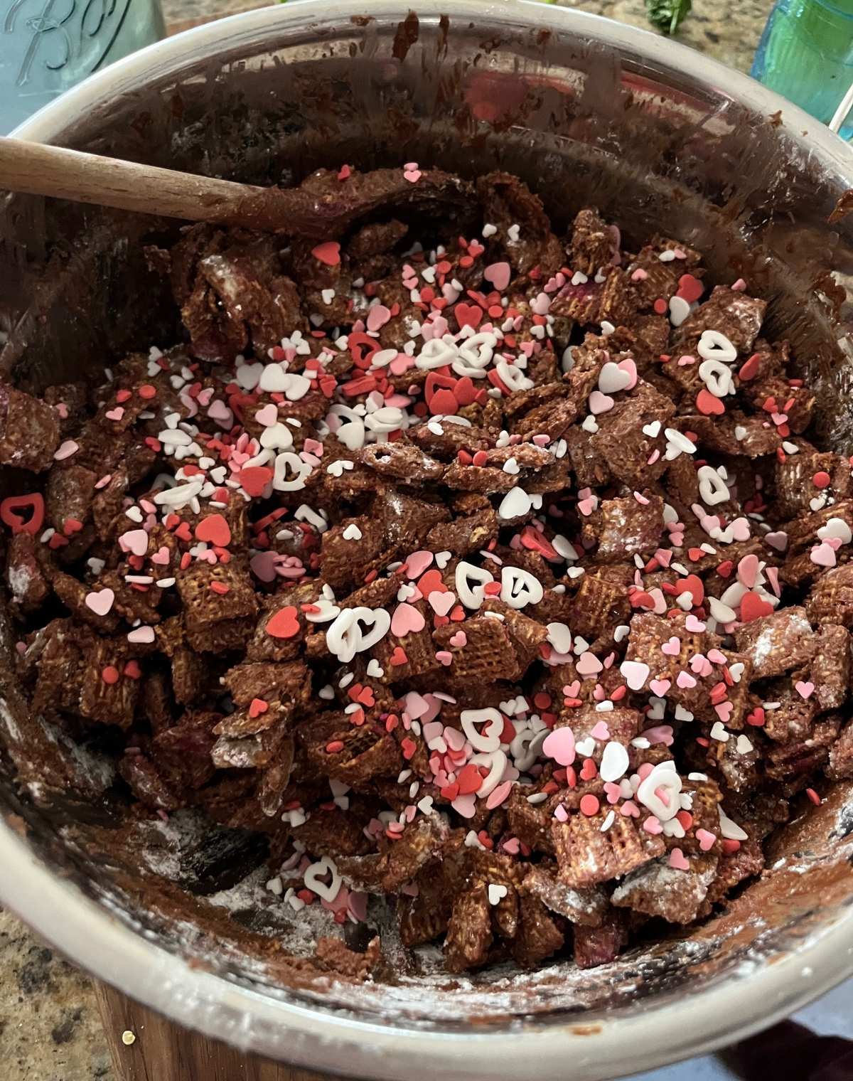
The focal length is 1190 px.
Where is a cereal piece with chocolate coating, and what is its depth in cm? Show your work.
Position in the image: (600, 848)
Opposite edges: (556, 852), (663, 843)
Size in the image = √((663 − 556)² + (852 − 843)²) = 107 px
True size ≈ 2.2 cm
Distance from the camera = focal length × true size ÷ size in the image = 1190 × 2.2 ÷ 107 = 24.5 cm
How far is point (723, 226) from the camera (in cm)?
30.9
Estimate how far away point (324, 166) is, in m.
0.317
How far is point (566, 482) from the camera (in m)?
0.290
